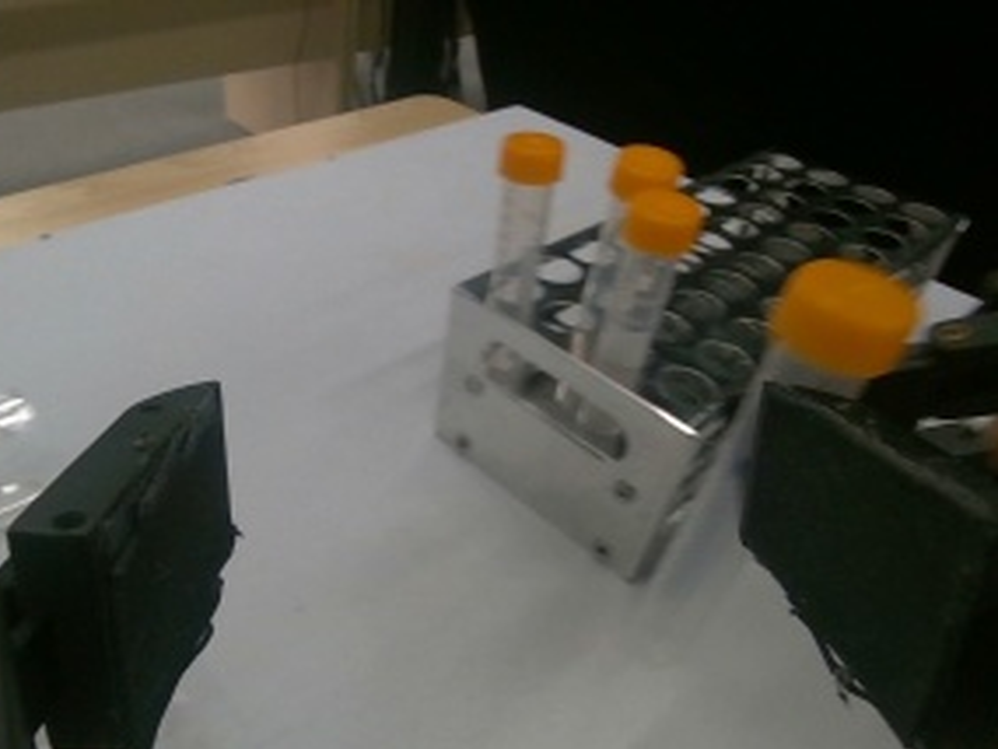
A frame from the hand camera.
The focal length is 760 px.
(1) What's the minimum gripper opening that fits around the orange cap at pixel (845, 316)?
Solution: The orange cap at pixel (845, 316): about 0.8 in.
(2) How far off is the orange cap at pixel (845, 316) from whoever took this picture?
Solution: About 4.9 in from the camera.
